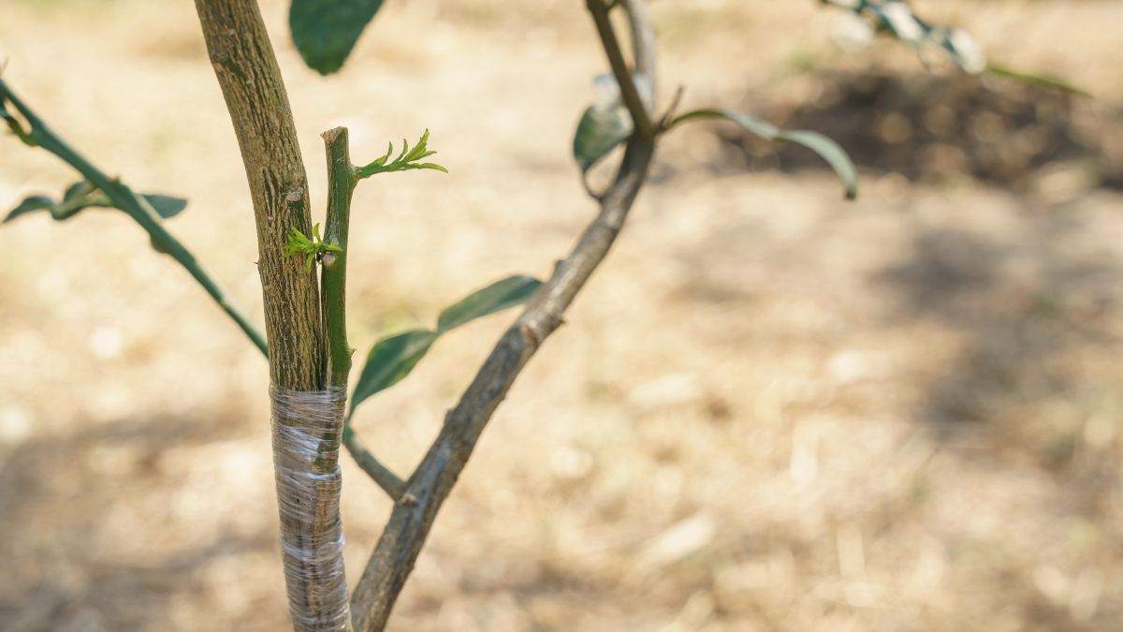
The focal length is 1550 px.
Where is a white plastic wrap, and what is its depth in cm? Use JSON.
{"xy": [310, 505], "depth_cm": 42.2}
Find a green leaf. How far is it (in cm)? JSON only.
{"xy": [790, 136], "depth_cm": 54.6}
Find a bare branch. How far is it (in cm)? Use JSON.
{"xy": [372, 464], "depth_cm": 48.2}
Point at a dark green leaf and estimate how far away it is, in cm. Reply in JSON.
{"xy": [420, 341], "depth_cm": 52.1}
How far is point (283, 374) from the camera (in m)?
0.404
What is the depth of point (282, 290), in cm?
39.0
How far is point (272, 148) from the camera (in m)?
0.380
